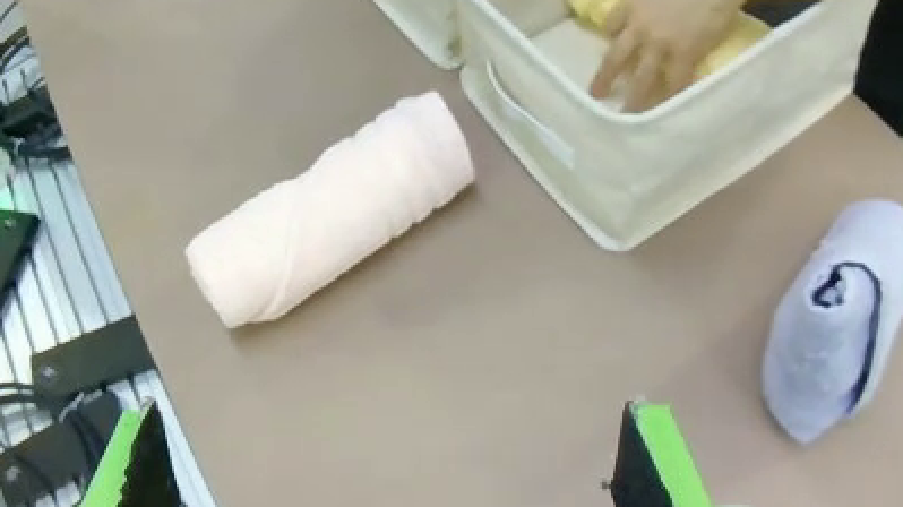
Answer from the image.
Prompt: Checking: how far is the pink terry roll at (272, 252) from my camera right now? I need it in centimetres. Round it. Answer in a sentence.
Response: The distance between the lens and the pink terry roll at (272, 252) is 56 centimetres.

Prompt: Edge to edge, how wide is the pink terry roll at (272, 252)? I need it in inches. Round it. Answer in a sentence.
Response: Width-wise, the pink terry roll at (272, 252) comes in at 3 inches.

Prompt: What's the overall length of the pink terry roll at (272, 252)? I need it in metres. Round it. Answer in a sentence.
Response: The true length of the pink terry roll at (272, 252), not its pixel size, is 0.21 metres.

